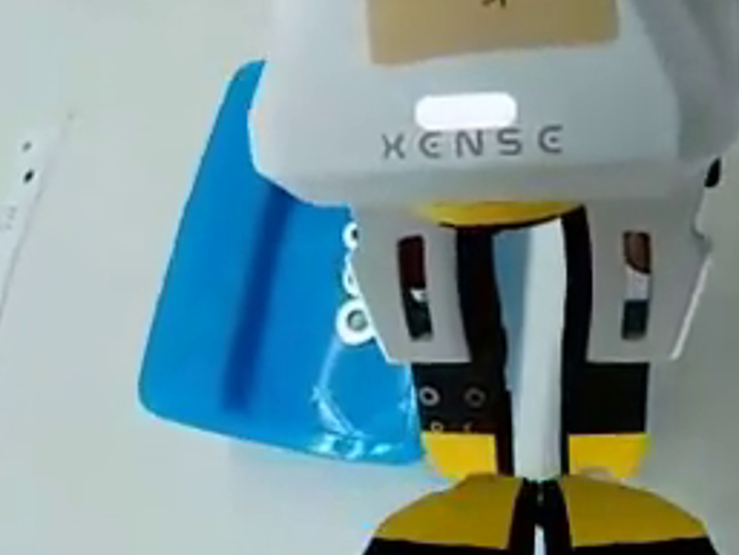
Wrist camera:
Operator: Quick one: the spot at pixel <424, 277> nearer the lens than the spot at pixel <93, 337>? Write 1 for yes and 0 for no.
Robot: 1
Operator: In this picture, how far from the camera is the spot at pixel <148, 254>? Report lengths in centimetres. Round it.
Robot: 33 cm.
Operator: The spot at pixel <257, 196> and the spot at pixel <53, 168>: how much farther off is the second one? Report lengths in centimetres. Round it.
Robot: 9 cm.
Operator: The spot at pixel <257, 12> closer than the spot at pixel <286, 326>? Write 1 for yes and 0 for no.
Robot: 0
